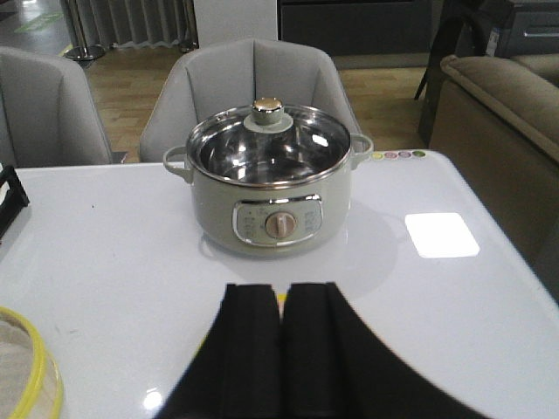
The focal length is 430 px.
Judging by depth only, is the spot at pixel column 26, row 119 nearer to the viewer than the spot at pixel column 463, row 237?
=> No
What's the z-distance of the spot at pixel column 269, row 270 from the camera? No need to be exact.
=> ~62 cm
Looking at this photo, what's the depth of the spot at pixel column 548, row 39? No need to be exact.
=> ~166 cm
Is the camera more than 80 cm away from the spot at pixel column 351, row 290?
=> No
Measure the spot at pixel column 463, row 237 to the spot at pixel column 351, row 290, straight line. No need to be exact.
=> ~21 cm
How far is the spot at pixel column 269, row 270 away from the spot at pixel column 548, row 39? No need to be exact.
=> ~164 cm
